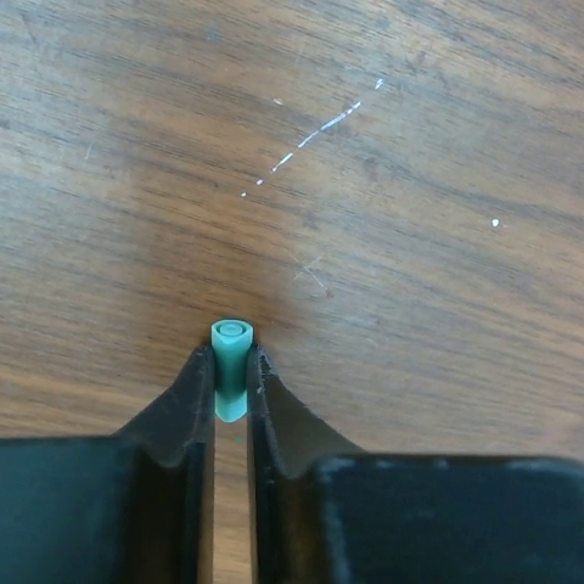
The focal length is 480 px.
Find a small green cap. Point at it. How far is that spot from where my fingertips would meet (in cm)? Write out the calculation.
Where the fingertips would meet: at (231, 357), depth: about 14.9 cm
Small green cap: at (231, 359), depth: about 13.9 cm
Forward = object depth - fingertip depth = 13.9 - 14.9 = -1.0 cm
Right of the fingertips: about 0.0 cm
Down from the fingertips: about 0.0 cm
Total distance = sqrt(forward^2 + right^2 + down^2) = sqrt((-1.0)^2 + 0.0^2 + 0.0^2) = 1.0 cm
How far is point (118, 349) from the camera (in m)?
0.149
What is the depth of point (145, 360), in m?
0.151
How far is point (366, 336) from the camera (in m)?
0.150
